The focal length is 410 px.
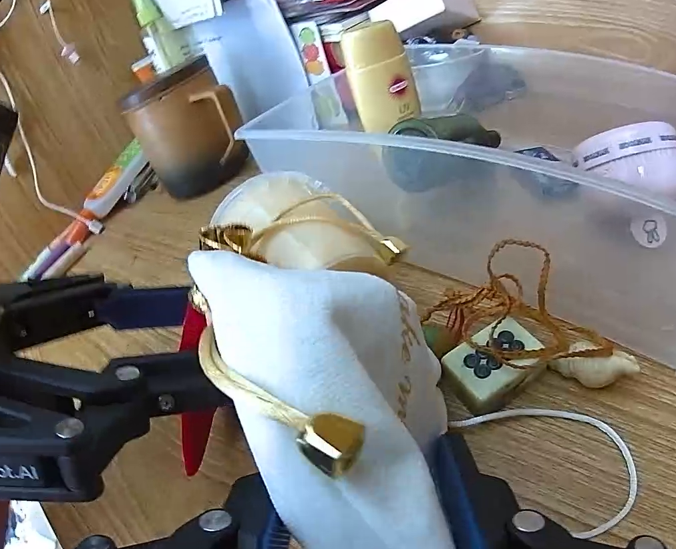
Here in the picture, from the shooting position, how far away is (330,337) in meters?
0.087

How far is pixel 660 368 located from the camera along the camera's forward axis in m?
0.126

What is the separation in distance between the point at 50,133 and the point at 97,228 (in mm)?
136

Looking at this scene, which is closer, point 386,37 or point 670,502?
point 670,502

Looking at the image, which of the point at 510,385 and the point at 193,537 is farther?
the point at 510,385

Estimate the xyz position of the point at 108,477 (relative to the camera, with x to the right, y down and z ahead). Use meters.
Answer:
(-0.119, 0.096, 0.167)

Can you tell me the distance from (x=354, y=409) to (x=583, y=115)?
25.1 cm

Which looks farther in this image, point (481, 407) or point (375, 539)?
point (481, 407)

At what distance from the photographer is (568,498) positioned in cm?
10.6

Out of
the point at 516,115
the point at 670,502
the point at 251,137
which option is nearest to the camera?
the point at 670,502

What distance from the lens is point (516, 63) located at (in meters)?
0.233

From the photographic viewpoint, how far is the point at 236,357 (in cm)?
9.0

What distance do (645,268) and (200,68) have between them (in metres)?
0.338

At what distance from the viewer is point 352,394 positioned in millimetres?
82

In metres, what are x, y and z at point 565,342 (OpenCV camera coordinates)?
(0.086, 0.023, 0.137)

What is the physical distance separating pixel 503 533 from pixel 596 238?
0.098 meters

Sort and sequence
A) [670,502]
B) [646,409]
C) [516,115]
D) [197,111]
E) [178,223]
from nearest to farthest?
[670,502]
[646,409]
[516,115]
[197,111]
[178,223]

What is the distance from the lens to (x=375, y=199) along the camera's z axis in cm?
19.0

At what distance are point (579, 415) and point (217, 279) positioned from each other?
0.130m

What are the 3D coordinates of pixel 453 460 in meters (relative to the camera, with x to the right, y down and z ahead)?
(0.028, 0.044, 0.090)

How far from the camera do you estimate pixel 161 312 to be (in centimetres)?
17.2

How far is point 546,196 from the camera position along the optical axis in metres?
0.121

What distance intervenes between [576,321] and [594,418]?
44 millimetres
